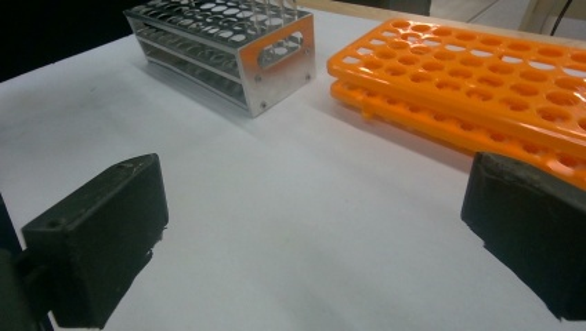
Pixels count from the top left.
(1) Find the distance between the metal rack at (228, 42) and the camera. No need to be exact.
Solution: 275 millimeters
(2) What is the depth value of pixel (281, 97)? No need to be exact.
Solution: 327 millimeters
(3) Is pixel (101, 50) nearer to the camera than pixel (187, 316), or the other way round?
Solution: pixel (187, 316)
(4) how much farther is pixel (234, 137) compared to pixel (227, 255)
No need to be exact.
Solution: 91 millimeters
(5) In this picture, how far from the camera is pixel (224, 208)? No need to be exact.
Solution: 232 millimeters
